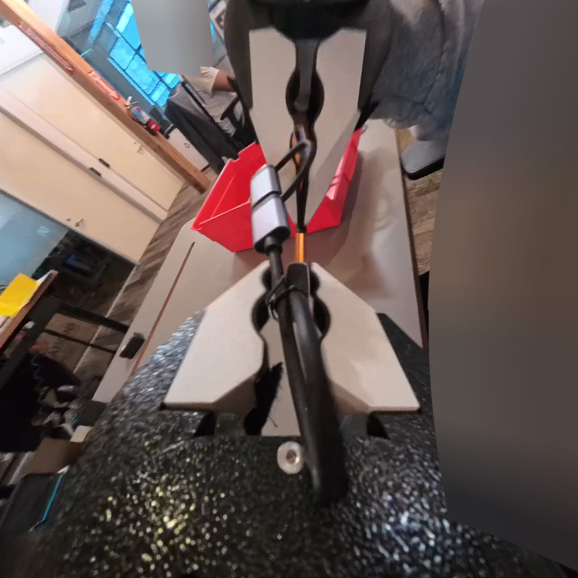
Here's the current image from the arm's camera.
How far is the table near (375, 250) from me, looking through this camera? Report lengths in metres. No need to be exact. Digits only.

0.31

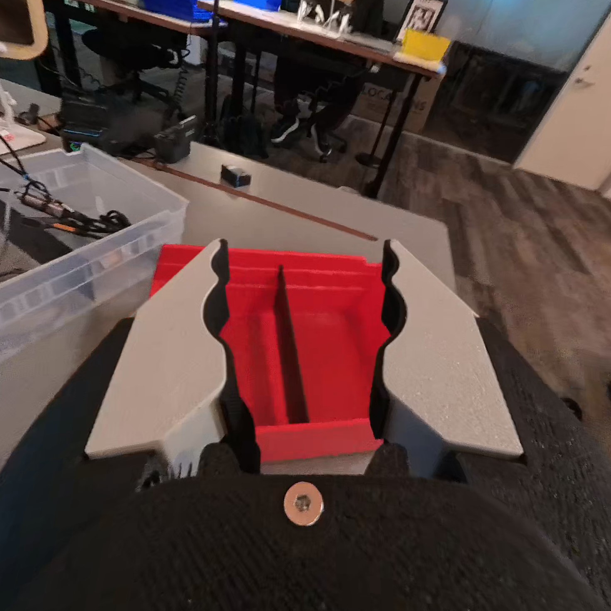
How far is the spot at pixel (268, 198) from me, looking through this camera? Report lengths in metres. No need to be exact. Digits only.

0.68

